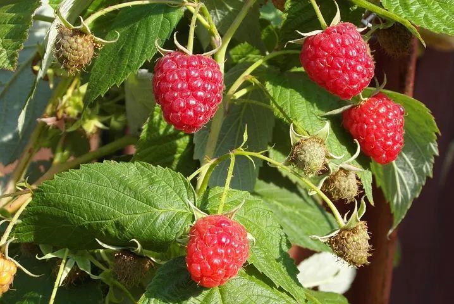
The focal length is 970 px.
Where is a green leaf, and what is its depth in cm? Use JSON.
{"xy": [109, 207], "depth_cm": 28.2}
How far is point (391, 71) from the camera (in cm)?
38.1
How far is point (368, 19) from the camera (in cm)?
32.0
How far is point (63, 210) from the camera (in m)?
0.284
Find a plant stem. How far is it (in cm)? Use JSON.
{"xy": [300, 177], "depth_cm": 28.4}
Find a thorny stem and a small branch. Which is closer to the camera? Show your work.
Thorny stem: pixel (227, 183), depth ≈ 27.9 cm
Small branch: pixel (88, 156), depth ≈ 34.4 cm
Compare the depths: 27.9 < 34.4
Closer: thorny stem
